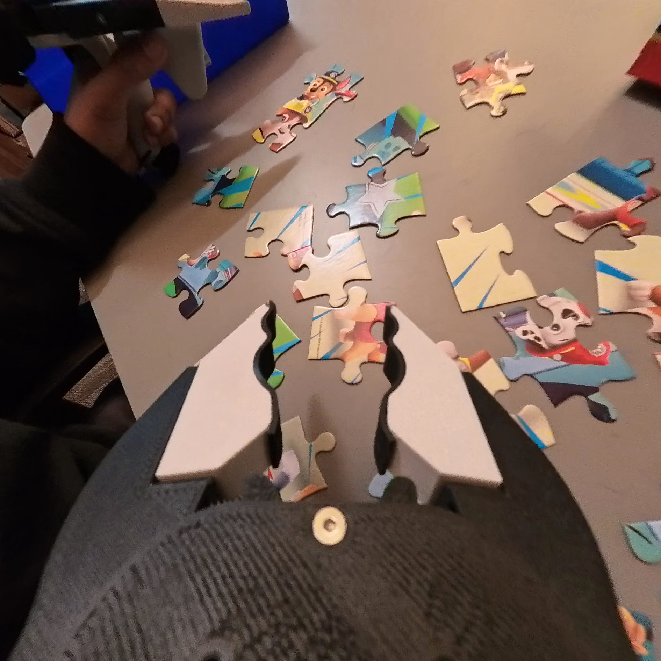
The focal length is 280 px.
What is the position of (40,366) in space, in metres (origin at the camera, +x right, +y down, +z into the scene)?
(-0.293, 0.036, 0.284)

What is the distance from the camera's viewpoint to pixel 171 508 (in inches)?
2.19

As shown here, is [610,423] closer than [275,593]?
No

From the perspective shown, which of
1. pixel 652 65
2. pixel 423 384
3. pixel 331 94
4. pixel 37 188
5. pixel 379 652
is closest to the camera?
pixel 379 652

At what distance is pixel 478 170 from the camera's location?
0.698ft

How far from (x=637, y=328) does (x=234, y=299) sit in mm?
256

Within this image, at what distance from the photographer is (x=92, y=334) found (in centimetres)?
30.2

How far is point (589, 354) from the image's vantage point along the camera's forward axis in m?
0.156

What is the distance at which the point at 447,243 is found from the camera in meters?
0.198

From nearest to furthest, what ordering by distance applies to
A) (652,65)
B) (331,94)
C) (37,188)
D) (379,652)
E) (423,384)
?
(379,652)
(423,384)
(652,65)
(37,188)
(331,94)

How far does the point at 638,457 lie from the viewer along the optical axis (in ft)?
0.448

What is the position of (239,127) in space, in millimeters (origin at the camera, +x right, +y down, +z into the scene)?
(-96, -214, 296)

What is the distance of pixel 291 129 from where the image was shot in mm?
277

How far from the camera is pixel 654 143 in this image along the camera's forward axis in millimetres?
188

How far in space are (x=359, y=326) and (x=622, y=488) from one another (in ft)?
0.504

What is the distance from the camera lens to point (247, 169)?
0.888 ft

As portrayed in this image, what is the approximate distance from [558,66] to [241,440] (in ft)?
1.162

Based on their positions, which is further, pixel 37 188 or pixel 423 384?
pixel 37 188

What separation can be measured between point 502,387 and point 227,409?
151mm

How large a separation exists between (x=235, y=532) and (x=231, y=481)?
0.66 inches

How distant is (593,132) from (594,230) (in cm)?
8.5

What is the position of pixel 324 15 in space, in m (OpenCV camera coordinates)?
(-0.008, -0.370, 0.330)

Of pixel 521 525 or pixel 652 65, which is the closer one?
pixel 521 525
